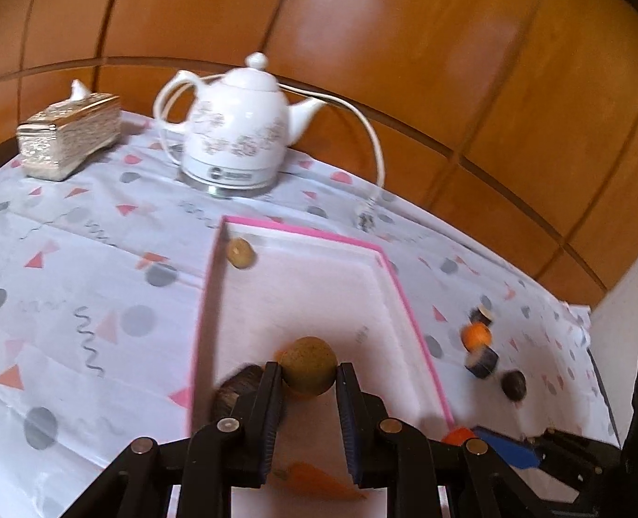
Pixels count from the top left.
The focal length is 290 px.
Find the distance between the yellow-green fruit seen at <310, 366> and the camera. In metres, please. approx. 0.112 m
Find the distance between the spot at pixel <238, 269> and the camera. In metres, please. approx. 0.266 m
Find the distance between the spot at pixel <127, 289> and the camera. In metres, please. approx. 0.206 m
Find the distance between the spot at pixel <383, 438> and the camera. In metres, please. approx. 0.069 m
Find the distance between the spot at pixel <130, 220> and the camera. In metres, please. approx. 0.268 m
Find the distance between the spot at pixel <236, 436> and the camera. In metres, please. approx. 0.065 m
